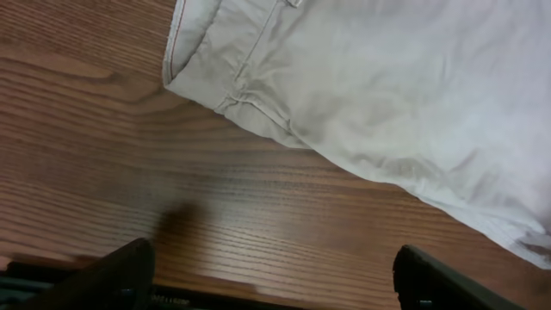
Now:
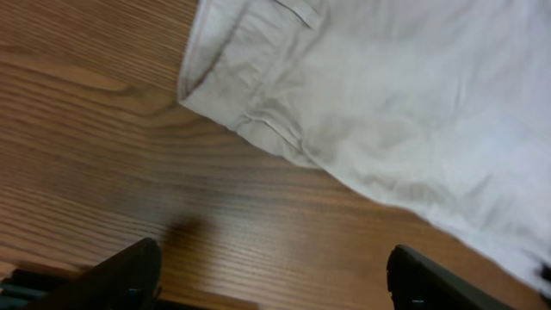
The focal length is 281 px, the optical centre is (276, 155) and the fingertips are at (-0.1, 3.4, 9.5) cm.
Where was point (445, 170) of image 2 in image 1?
[432, 145]
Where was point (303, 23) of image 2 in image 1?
[286, 1]
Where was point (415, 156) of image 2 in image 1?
[402, 133]
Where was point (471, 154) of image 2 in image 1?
[457, 129]
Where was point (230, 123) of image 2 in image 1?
[217, 106]
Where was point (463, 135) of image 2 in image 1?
[449, 110]
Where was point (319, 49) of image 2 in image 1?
[304, 27]
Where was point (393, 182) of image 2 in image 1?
[381, 160]
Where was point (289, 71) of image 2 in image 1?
[274, 52]
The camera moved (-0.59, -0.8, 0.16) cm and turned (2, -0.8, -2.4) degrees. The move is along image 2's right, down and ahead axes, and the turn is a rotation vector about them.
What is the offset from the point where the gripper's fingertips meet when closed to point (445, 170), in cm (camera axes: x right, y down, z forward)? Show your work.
In image 1: (432, 145)
Lens distortion: small
With the camera's turn undone = (432, 145) rotated by (-2, 0.8, 2.4) degrees = (437, 161)
Parallax in y = 161 - 170 = -9 px, too small to triangulate
Depth: about 27.5 cm
Right of the camera: about 16.7 cm
Down from the camera: about 1.4 cm
From the fingertips = (right, down, depth) - fingertips = (16.7, 1.4, 27.5) - (-0.1, 3.4, 9.5) = (16.8, -2.0, 18.0) cm
Between the fingers? no
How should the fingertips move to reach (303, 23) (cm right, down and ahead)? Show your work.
In image 1: (286, 1)
Lens distortion: small
With the camera's turn undone = (286, 1) rotated by (-2, 0.8, 2.4) degrees = (296, 14)
Parallax in y = 14 - 23 = -9 px, too small to triangulate
Depth: about 23.6 cm
Right of the camera = (x - centre x) * depth / focal length = (303 - 276) * 23.6 / 281 = 2.3 cm
Down from the camera = (y - centre y) * depth / focal length = (23 - 155) * 23.6 / 281 = -11.1 cm
From the fingertips = (right, down, depth) - fingertips = (2.3, -11.1, 23.6) - (-0.1, 3.4, 9.5) = (2.4, -14.5, 14.1) cm
Between the fingers? no
